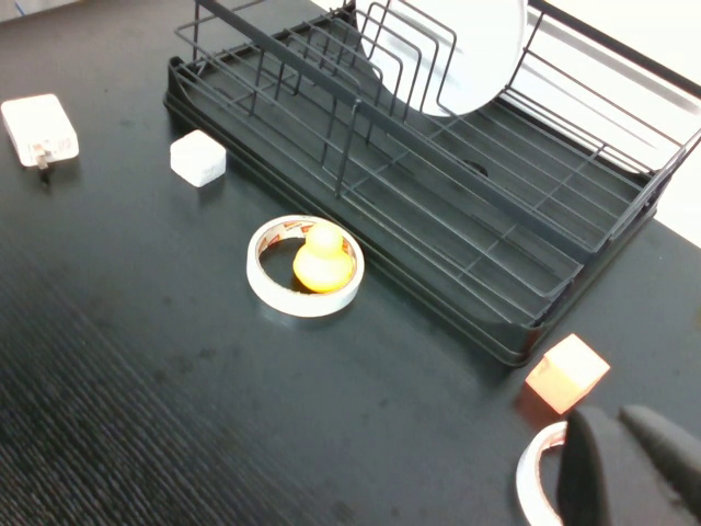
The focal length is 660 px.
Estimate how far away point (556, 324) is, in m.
0.558
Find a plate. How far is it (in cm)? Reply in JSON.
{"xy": [485, 30], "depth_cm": 66.1}
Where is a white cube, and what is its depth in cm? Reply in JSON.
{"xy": [198, 158], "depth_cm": 57.1}
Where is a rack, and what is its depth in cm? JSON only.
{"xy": [408, 178], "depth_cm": 65.0}
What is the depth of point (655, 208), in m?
0.717
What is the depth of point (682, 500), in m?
0.088
